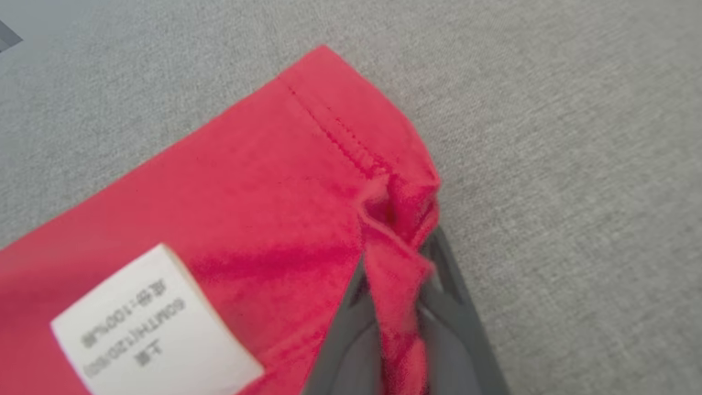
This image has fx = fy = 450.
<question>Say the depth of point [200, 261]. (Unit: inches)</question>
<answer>5.0 in.</answer>
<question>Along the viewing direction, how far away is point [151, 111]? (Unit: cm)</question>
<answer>18.1 cm.</answer>
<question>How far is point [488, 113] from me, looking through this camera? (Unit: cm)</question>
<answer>13.0 cm.</answer>
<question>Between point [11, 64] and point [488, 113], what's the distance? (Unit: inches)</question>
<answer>10.5 in.</answer>
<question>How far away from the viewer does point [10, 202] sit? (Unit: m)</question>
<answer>0.181 m.</answer>
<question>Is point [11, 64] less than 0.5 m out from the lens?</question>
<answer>Yep.</answer>
